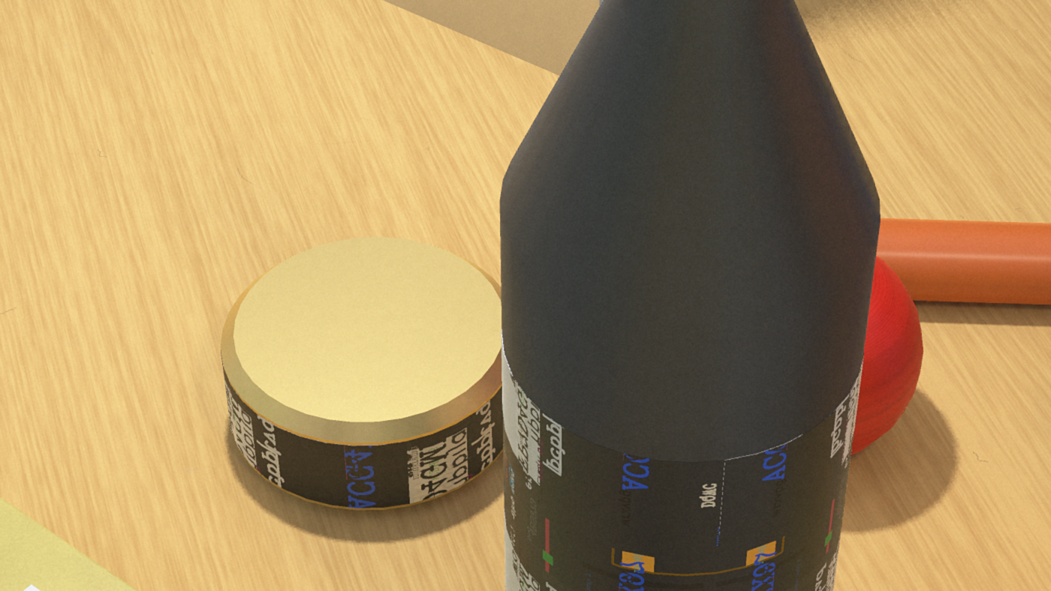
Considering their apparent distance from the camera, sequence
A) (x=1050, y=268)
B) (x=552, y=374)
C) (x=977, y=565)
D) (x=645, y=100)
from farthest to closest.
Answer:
(x=1050, y=268) > (x=977, y=565) > (x=552, y=374) > (x=645, y=100)

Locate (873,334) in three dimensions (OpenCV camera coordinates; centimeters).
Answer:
(9.4, 1.1, 63.0)

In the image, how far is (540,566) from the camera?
19.85 inches

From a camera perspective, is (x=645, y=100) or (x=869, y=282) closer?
(x=645, y=100)

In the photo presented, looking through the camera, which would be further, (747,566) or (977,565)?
(977,565)

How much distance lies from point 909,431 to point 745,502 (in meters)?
0.216

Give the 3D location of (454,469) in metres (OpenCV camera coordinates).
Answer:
(-0.020, 0.049, 0.649)

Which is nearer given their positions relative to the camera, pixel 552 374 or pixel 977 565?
pixel 552 374

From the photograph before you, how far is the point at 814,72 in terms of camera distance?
436mm

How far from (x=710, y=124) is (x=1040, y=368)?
0.990 ft

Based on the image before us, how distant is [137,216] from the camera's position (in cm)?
75.0

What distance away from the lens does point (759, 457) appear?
0.464m

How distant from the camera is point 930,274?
0.701 meters

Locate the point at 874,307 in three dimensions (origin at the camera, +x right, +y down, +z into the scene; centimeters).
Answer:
(9.5, 0.3, 63.3)

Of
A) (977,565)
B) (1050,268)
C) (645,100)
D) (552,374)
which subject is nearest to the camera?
(645,100)

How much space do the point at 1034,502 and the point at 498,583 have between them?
15.4cm

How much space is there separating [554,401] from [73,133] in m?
0.361

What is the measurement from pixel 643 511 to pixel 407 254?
0.225 m

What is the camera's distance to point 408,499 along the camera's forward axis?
648mm

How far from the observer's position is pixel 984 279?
70.1 centimetres

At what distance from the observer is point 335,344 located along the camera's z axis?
0.654 m

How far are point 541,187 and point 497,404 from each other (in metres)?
0.209

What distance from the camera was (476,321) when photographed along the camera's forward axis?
2.168 ft
